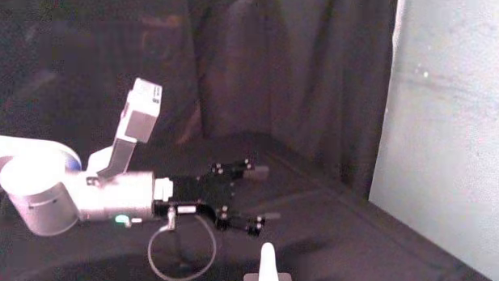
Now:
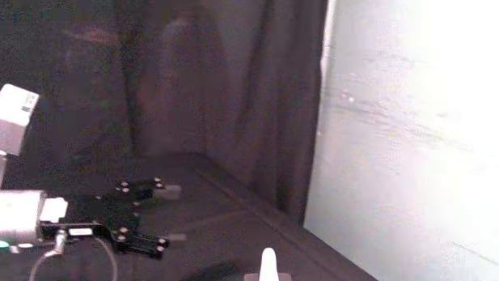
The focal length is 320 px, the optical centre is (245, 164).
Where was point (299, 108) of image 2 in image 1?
[367, 85]
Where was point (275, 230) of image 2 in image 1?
[351, 209]
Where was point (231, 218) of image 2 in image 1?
[306, 196]
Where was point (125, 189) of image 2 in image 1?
[220, 171]
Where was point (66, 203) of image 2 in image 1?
[172, 183]
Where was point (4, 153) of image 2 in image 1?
[135, 141]
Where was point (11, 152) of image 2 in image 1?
[141, 140]
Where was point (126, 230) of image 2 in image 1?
[226, 208]
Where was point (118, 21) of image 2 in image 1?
[190, 5]
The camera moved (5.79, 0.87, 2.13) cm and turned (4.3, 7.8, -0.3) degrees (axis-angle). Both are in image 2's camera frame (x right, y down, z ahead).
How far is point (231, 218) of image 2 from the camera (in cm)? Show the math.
In image 1: (306, 196)
Lens distortion: small
With the camera's turn undone = (306, 196) rotated by (-4.3, -7.8, 0.3) degrees = (262, 220)
Parallax in x = 262 - 231 = 31 px
Pixels from centre = 262 - 245 = 17 px
Depth = (focal length × move right - pixels from centre × move ahead) / parallax = (320 × 5.79 - 17 × 2.13) / 31 = (1852.8 - 36.21) / 31 = 1816.59 / 31 = 58.6 cm
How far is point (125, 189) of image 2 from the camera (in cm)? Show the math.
In image 1: (220, 171)
Lens distortion: small
With the camera's turn undone = (220, 171) rotated by (-4.3, -7.8, 0.3) degrees = (175, 195)
Parallax in x = 175 - 125 = 50 px
Pixels from centre = 175 - 245 = -70 px
Depth = (focal length × move right - pixels from centre × move ahead) / parallax = (320 × 5.79 - (-70) × 2.13) / 50 = (1852.8 - (-149.1)) / 50 = 2001.9 / 50 = 40.0 cm
